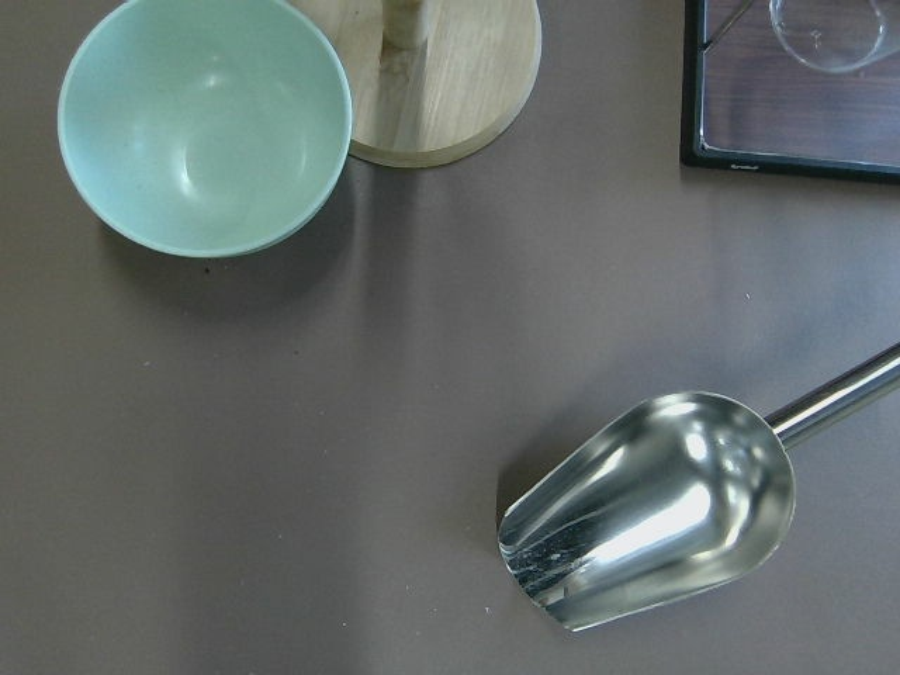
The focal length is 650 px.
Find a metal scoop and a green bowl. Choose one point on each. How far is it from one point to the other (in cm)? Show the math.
Metal scoop: pixel (653, 505), depth: about 35.8 cm
Green bowl: pixel (203, 121), depth: about 39.8 cm
Offset in the image plane: about 34.7 cm
Depth offset = 39.8 - 35.8 = 4.0 cm
Total distance = sqrt(offset in the image plane^2 + depth offset^2) = sqrt(34.7^2 + 4.0^2) = 34.9 cm
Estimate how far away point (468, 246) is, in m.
0.399
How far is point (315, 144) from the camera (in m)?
0.386
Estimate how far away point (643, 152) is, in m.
0.411
